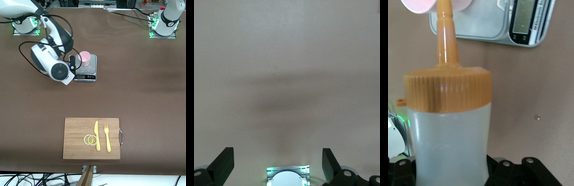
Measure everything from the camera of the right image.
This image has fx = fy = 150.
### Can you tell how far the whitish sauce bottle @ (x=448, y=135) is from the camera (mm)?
86 millimetres.

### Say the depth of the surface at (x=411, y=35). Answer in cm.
35.7 centimetres.

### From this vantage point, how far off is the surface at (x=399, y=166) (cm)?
10.1 centimetres.

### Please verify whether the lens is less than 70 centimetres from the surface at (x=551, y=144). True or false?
True.

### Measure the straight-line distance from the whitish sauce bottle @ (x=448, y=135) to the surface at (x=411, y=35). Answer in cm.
35.3 centimetres.

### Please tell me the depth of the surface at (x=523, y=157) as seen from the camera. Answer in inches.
12.6 inches.

